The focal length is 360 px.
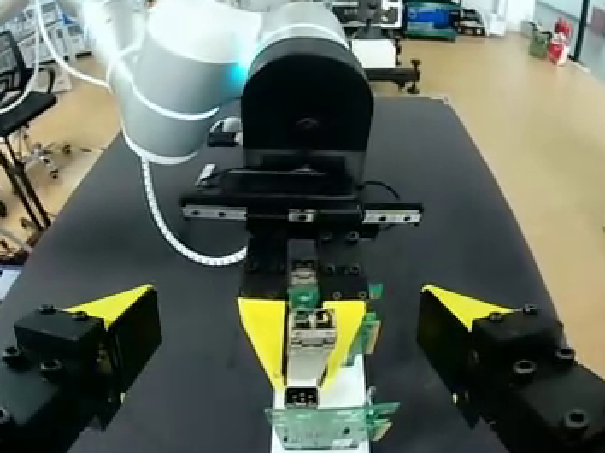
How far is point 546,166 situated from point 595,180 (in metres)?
0.334

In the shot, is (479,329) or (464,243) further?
(464,243)

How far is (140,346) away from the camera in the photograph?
9.2 cm

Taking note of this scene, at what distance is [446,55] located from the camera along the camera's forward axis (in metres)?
2.873

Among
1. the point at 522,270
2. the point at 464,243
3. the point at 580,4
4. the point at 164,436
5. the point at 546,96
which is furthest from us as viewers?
the point at 580,4

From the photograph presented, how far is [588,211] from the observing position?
1374 mm

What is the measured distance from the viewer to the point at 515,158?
1.717 metres

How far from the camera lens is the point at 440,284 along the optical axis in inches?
14.71

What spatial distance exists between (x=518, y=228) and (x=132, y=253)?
502mm

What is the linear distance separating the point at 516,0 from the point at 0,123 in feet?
16.669

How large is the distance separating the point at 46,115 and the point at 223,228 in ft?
10.582

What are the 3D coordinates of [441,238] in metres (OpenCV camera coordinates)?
(0.170, 0.019, 0.421)

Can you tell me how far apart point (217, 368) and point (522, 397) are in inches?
12.29

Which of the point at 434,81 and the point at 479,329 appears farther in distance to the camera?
the point at 434,81

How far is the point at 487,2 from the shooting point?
10.564 ft

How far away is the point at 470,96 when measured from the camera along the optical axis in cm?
224.5

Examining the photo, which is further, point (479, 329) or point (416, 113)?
point (416, 113)

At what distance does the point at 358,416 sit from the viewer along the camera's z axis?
0.540 feet

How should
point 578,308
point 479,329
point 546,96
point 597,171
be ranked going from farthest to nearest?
point 546,96 > point 597,171 > point 578,308 > point 479,329

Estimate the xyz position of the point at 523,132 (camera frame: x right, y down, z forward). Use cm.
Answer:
(137.9, -53.1, 188.5)

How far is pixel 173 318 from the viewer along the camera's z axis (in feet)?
1.198

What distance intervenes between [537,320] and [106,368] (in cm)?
10.1

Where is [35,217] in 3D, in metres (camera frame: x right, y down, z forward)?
(-1.316, 0.018, 1.433)
